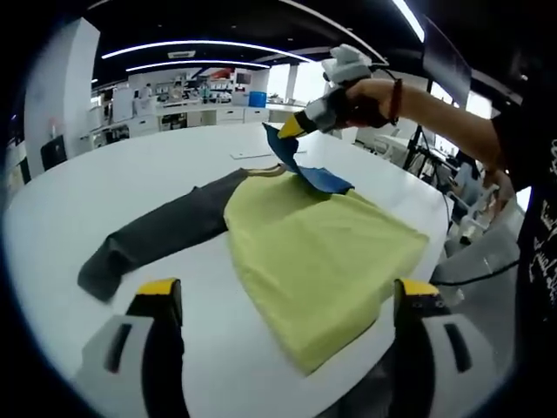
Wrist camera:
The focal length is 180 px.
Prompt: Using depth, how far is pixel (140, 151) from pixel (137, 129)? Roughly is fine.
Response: ~1.61 m

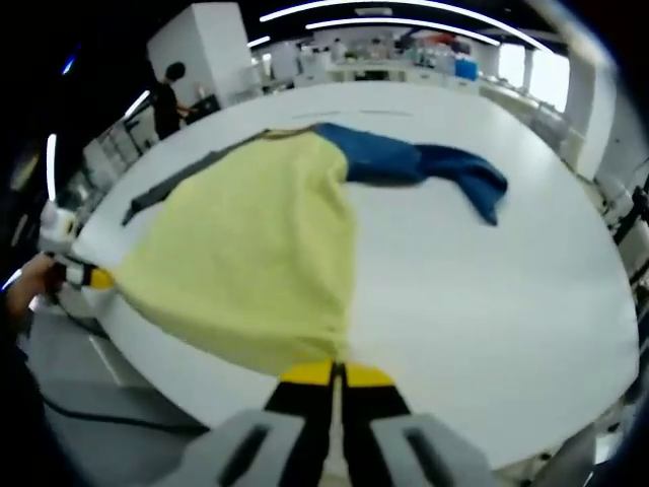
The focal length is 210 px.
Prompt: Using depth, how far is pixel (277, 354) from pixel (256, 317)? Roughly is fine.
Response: ~0.04 m

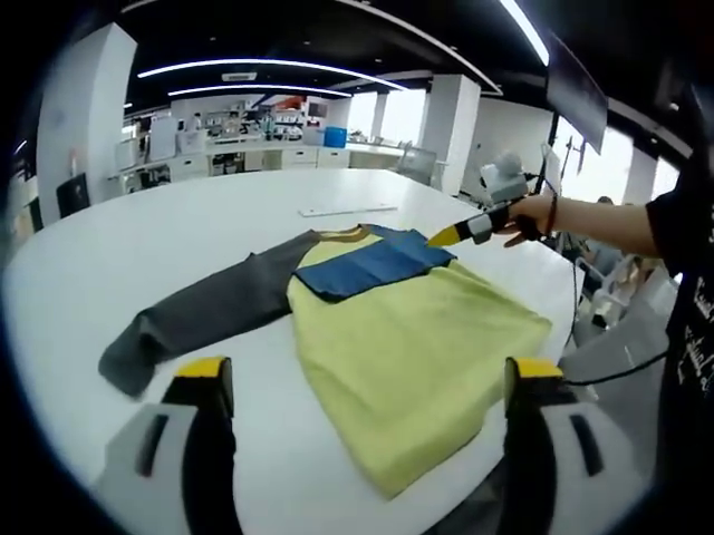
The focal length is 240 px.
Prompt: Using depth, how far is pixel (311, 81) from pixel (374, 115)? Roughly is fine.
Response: ~2.20 m

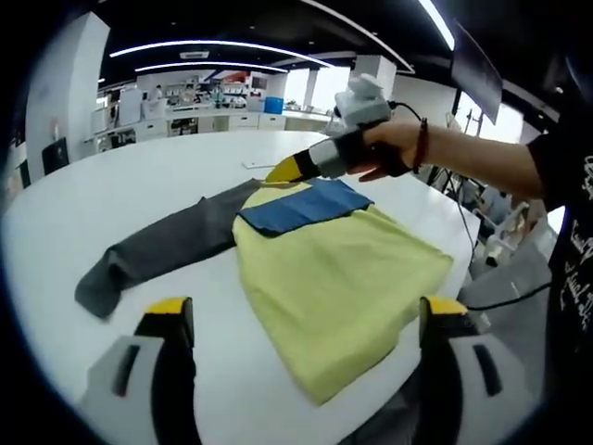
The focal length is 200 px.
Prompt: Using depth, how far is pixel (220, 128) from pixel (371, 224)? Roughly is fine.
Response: ~2.63 m

